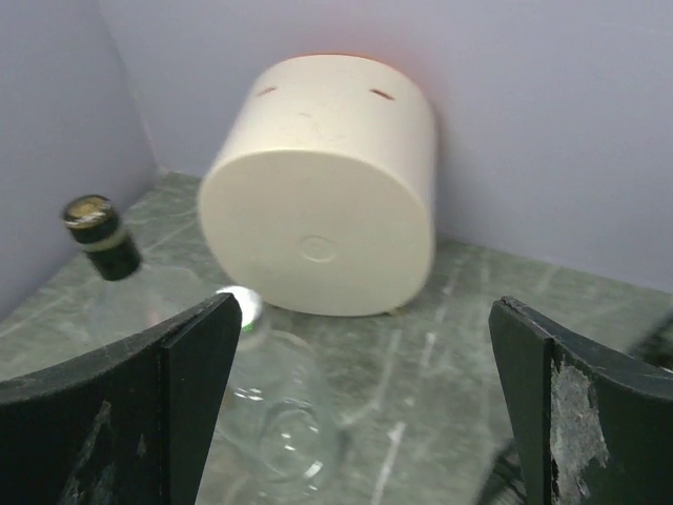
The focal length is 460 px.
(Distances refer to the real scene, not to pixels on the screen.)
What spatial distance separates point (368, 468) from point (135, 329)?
249 millimetres

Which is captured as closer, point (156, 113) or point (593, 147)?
point (593, 147)

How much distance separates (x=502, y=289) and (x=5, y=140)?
62.8cm

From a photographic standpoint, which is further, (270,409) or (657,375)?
(270,409)

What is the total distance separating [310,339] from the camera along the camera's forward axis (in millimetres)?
536

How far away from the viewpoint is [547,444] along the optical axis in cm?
9.6

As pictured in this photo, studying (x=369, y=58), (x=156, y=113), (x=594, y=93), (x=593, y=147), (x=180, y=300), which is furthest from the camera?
(x=156, y=113)

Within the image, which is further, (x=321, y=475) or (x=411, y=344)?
(x=411, y=344)

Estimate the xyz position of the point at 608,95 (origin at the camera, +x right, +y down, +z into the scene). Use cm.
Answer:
(26.7, -15.4, 42.0)

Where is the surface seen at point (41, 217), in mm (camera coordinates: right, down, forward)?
(-388, -47, 640)

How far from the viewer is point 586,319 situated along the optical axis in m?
0.516

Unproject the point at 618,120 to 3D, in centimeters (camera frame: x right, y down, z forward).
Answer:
(28.5, -13.3, 43.1)

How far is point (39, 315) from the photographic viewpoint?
60.1 cm

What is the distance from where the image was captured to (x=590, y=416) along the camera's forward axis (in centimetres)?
7.5

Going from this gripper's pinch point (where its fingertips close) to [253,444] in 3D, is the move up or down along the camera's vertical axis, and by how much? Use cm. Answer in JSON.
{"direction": "down", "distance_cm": 13.4}

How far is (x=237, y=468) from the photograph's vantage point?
44.5 centimetres

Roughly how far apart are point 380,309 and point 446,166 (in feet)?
0.652

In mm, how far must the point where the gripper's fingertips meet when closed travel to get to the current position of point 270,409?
230

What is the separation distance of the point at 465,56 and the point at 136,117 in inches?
20.81

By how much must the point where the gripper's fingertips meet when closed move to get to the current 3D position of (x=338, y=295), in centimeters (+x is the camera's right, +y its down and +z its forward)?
(-0.6, 2.9, 35.6)

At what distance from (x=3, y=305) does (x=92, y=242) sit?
1.413 feet

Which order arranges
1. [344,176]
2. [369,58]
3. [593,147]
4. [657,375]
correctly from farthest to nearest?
[369,58]
[593,147]
[344,176]
[657,375]

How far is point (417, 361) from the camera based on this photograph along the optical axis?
50.3cm

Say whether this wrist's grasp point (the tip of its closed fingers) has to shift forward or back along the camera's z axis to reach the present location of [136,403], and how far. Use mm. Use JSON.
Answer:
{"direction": "back", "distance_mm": 57}

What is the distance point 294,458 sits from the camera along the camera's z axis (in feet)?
1.279

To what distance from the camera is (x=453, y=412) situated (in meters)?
0.458

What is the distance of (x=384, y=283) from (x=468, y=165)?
190mm
